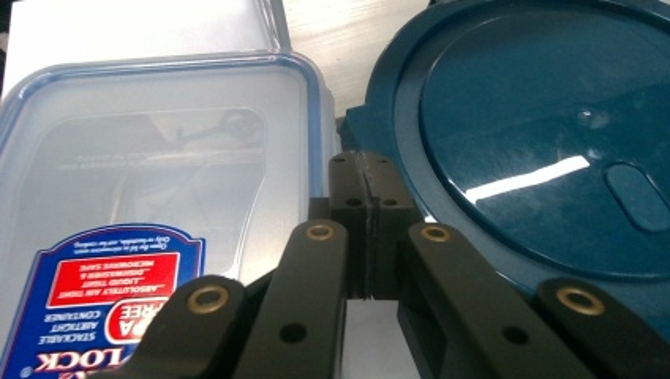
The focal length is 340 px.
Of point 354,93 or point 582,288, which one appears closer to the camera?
point 582,288

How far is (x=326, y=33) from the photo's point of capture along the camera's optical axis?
0.22 meters

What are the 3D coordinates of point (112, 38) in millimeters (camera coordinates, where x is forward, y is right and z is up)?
(231, -151, 103)

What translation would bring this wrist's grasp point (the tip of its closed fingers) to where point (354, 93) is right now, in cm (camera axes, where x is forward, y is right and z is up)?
(8.3, 0.1, 5.6)

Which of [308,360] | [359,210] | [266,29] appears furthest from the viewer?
[266,29]

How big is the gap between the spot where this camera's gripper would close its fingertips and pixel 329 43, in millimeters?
137

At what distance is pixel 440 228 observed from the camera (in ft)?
0.26

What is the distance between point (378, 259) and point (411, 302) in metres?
0.01

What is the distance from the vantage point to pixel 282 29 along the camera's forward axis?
21.9 cm

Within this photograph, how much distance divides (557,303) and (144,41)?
266mm

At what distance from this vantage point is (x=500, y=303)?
0.186ft

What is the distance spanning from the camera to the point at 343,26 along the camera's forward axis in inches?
8.57

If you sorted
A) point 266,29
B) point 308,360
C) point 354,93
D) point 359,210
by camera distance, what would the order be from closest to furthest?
point 308,360 → point 359,210 → point 354,93 → point 266,29

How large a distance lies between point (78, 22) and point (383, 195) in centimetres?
27.2

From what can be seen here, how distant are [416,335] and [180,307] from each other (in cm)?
4.9

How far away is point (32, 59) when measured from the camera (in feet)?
0.74

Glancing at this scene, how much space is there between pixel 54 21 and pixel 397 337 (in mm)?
305

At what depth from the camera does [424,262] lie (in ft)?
0.22

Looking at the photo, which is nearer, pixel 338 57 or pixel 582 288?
pixel 582 288

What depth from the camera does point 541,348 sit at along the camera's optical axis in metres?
0.05

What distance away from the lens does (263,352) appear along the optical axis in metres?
0.05

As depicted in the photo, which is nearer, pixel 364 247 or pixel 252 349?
pixel 252 349

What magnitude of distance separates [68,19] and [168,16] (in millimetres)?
72

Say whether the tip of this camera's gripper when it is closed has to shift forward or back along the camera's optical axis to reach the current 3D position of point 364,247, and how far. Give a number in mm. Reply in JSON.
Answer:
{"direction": "back", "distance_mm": 25}

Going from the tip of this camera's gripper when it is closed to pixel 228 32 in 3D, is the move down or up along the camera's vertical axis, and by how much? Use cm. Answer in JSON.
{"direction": "up", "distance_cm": 10.7}

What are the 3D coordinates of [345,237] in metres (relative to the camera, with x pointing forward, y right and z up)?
(0.076, 0.002, -0.011)

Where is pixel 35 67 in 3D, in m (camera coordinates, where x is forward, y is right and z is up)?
(0.223, -0.196, 0.080)
